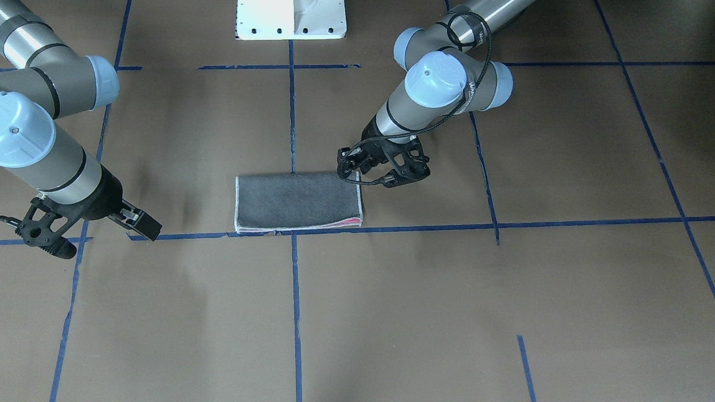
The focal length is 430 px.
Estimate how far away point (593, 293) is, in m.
0.811
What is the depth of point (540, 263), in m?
0.829
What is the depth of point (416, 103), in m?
0.624
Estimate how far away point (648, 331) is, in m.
0.784
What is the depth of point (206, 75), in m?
0.973
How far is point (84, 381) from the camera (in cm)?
71.7
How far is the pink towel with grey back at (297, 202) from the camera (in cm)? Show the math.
Edges: (234, 204), (360, 199)
True size: about 24.9 cm
Apparent size = sqrt((360 - 234)^2 + (204 - 199)^2) = 126 px
Distance = focal length * true size / apparent size = 430 * 24.9 / 126 = 85.0 cm
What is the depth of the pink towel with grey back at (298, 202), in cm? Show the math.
Edges: (297, 174), (299, 230)
True size: about 11.4 cm
Apparent size = sqrt((299 - 297)^2 + (230 - 174)^2) = 56 px
Distance = focal length * true size / apparent size = 430 * 11.4 / 56 = 87.5 cm
